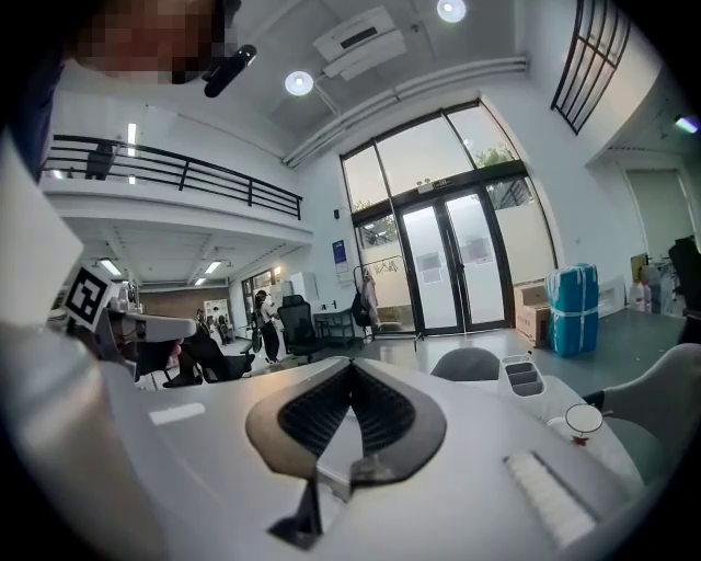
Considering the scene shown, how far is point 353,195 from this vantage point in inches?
133.01

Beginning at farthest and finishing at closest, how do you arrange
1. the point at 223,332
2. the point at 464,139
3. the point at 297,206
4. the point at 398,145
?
the point at 223,332 → the point at 297,206 → the point at 398,145 → the point at 464,139

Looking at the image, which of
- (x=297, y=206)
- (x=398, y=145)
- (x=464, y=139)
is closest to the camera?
(x=464, y=139)

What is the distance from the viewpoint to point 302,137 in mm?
3447

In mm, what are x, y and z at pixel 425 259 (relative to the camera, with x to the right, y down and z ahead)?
(1232, -321, 2676)

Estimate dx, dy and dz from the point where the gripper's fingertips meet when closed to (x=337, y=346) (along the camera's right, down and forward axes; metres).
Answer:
(-0.287, 1.263, 2.900)

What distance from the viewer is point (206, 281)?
473.1cm

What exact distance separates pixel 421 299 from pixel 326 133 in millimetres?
4001

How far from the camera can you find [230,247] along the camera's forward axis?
127.45 inches

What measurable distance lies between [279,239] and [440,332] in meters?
3.38

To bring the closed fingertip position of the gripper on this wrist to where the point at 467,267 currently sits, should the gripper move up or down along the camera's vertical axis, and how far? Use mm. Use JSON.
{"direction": "up", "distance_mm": 212}

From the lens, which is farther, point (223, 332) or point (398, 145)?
point (223, 332)

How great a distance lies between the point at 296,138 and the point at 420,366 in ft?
18.66

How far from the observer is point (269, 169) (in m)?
3.09

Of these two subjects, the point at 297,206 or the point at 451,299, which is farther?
the point at 297,206

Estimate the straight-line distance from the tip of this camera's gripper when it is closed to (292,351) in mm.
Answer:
2107

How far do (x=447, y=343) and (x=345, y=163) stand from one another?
4.22m

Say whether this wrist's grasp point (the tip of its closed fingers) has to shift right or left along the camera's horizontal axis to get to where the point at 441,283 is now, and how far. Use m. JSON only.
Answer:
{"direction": "right", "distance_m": 1.479}

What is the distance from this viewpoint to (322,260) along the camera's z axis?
3485mm

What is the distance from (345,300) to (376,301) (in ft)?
2.01

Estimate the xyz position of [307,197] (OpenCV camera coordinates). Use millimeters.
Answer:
(-1103, -1920, 3649)

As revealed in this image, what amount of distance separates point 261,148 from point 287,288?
333.4 cm

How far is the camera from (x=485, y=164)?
6.475ft

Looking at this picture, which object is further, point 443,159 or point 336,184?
point 336,184

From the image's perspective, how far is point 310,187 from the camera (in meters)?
3.60

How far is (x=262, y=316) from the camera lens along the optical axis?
2860mm

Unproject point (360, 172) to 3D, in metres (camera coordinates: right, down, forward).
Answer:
(0.165, -2.306, 3.254)
